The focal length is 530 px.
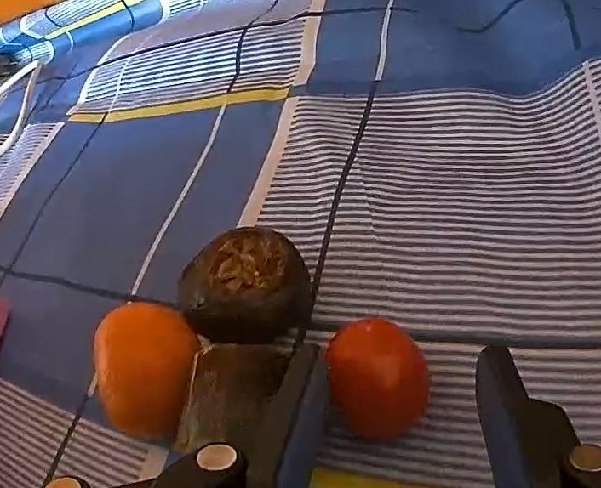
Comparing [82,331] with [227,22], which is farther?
[227,22]

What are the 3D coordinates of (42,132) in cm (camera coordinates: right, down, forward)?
(-17.0, -6.9, 30.6)

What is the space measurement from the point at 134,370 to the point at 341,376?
0.058m

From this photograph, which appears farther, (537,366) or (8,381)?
(8,381)

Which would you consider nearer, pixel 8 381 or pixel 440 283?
pixel 440 283

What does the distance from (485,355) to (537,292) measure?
1.66 inches

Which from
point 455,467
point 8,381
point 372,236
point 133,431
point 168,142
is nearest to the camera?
point 455,467

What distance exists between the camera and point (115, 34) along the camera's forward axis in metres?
0.388

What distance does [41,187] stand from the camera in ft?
0.893

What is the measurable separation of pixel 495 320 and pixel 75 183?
0.221m

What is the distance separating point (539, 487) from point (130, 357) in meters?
0.109

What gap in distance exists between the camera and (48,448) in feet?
0.547

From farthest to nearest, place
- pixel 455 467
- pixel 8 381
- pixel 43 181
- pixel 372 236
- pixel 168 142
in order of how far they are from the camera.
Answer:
pixel 43 181 > pixel 168 142 > pixel 8 381 > pixel 372 236 > pixel 455 467

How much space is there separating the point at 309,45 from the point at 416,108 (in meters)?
0.070

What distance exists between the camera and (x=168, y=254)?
8.03 inches

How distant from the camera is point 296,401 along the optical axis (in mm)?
96

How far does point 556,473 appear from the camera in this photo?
0.069 m

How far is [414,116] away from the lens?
196mm

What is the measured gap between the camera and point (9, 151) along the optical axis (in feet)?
1.059

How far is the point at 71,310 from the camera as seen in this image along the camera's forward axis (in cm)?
20.5

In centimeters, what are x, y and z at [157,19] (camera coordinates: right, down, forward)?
(-12.0, -17.3, 37.9)

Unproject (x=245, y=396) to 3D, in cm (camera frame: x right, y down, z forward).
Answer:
(-1.4, 3.6, 12.1)

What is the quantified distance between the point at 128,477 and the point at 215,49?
0.217m
